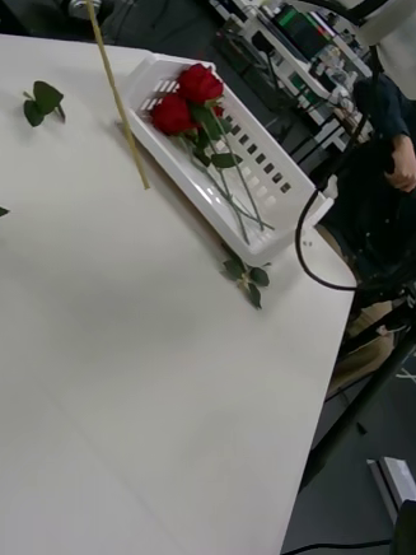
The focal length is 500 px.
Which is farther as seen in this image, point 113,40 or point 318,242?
point 113,40

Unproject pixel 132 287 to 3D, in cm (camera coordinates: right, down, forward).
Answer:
(-8.8, 1.1, 58.2)

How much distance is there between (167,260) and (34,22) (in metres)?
1.995

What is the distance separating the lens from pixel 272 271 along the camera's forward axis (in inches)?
34.56

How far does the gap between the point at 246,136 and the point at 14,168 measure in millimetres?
542

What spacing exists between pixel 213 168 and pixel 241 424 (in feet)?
1.695

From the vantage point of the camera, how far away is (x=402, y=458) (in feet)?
8.156

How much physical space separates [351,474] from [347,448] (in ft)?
0.388

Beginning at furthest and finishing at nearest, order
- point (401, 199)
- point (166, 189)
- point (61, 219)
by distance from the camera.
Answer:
point (401, 199)
point (166, 189)
point (61, 219)

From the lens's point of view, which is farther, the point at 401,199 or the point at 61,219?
the point at 401,199

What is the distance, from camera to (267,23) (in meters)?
3.038

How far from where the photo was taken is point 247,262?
2.542 feet

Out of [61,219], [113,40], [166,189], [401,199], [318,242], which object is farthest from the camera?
[113,40]

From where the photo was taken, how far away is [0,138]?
575 millimetres

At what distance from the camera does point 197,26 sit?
15.932 feet

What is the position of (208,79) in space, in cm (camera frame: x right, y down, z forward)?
(0.0, -34.1, 85.4)

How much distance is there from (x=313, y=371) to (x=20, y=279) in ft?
1.551

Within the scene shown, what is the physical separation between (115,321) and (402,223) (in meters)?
1.373

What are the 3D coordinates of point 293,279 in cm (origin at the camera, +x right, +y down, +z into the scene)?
(15.4, 0.3, 92.1)

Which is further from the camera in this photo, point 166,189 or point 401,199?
point 401,199

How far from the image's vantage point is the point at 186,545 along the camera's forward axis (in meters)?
0.424

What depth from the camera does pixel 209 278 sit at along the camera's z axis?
716 millimetres

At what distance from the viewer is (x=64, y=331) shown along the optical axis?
0.469 metres
